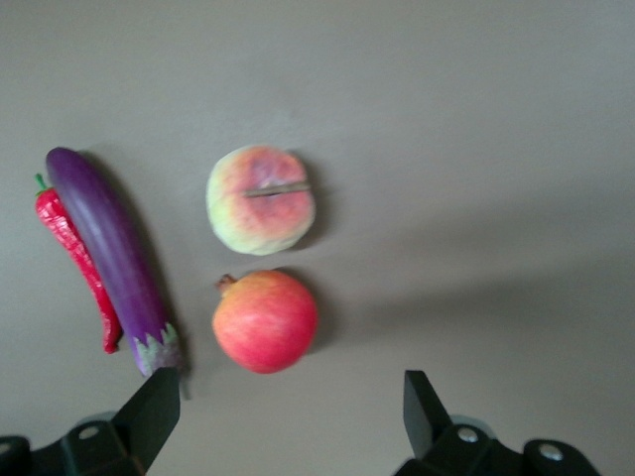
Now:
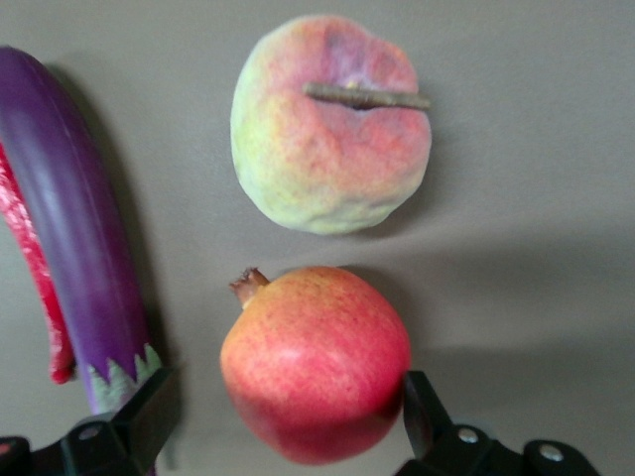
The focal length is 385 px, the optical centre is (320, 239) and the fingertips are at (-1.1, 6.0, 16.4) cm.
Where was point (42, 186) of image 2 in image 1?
[95, 236]
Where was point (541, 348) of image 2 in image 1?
[389, 304]
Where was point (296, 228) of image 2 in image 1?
[247, 253]
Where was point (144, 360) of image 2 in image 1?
[166, 332]
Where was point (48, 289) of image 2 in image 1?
[100, 294]
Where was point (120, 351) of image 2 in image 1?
[151, 328]
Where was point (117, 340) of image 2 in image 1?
[149, 321]
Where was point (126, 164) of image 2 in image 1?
[141, 213]
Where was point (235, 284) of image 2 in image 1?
[217, 284]
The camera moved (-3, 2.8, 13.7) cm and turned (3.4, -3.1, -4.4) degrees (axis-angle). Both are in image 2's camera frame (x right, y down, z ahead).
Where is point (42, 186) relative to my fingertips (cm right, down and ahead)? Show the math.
In image 1: (95, 236)
Lens distortion: small
Corrected for the turn = (95, 236) rotated by (-3.4, 3.1, 4.4) degrees = (122, 243)
Shift in x = 122 − 42 = 80 px
Pixels from centre = 122 − 320 = -198 px
Depth = (focal length × move right − pixels from centre × move ahead) / shift = (385 × (-3) − (-198) × 13.7) / 80 = (-1155 − (-2712.6)) / 80 = 1557.6 / 80 = 19.5 cm
Right of the camera ≈ -14.3 cm
Down from the camera ≈ -2.7 cm
Offset = (right, down, depth) − fingertips = (-14.3, -2.7, 19.5) − (-1.1, 6.0, 16.4) = (-13.2, -8.7, 3.1) cm
Between the fingers? no
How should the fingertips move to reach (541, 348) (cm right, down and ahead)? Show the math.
In image 1: (389, 304)
Lens distortion: small
Corrected for the turn = (389, 304) rotated by (-3.4, 3.1, 4.4) degrees = (405, 335)
Shift in x = 405 − 541 = -136 px
Pixels from centre = 405 − 320 = 85 px
Depth = (focal length × move right − pixels from centre × move ahead) / shift = (385 × (-3) − 85 × 13.7) / (-136) = (-1155 − 1164.5) / (-136) = -2319.5 / (-136) = 17.1 cm
Right of the camera = (x − centre x) × depth / focal length = (541 − 320) × 17.1 / 385 = 9.8 cm
Down from the camera = (y − centre y) × depth / focal length = (348 − 239) × 17.1 / 385 = 4.8 cm
Offset = (right, down, depth) − fingertips = (9.8, 4.8, 17.1) − (-1.1, 6.0, 16.4) = (10.9, -1.2, 0.7) cm
Between the fingers? no
